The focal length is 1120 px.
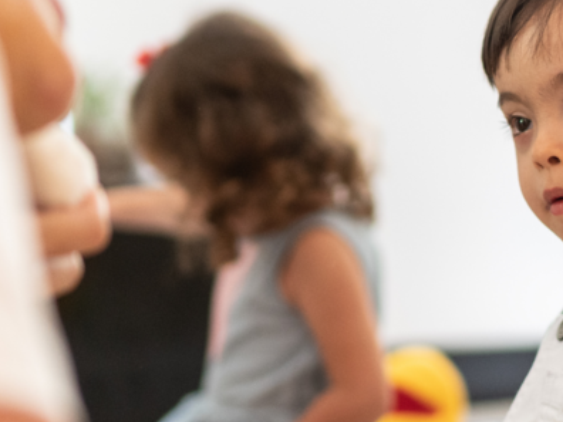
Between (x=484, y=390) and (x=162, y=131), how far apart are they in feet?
7.08

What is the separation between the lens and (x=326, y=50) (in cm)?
336

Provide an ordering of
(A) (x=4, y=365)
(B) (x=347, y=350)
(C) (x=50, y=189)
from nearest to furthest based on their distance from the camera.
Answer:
(A) (x=4, y=365) < (C) (x=50, y=189) < (B) (x=347, y=350)

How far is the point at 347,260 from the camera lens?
129 centimetres

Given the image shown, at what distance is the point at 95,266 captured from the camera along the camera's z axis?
211 cm

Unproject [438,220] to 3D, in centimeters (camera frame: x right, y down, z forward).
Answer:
(49, 3, 345)

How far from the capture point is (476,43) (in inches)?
138

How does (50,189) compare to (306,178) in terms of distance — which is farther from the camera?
(306,178)

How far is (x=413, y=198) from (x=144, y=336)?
4.72 feet

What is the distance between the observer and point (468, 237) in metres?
3.48

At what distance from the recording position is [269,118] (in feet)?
4.58

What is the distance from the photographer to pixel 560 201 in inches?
29.9

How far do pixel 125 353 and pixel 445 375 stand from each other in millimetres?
607

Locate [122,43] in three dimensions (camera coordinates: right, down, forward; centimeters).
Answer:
(-43, -47, 315)

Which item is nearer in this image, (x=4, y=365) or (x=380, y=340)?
(x=4, y=365)

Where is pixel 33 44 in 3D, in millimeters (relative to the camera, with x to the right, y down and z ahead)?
(-91, -62, 428)

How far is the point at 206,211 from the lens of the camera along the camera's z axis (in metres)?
1.41

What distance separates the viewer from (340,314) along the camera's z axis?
126cm

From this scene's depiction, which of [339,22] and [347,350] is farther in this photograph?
[339,22]

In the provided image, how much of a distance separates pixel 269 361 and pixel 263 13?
6.91 feet

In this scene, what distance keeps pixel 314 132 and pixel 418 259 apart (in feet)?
6.67

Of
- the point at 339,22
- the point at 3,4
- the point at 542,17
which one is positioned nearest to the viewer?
the point at 3,4

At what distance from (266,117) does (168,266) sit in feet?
2.59
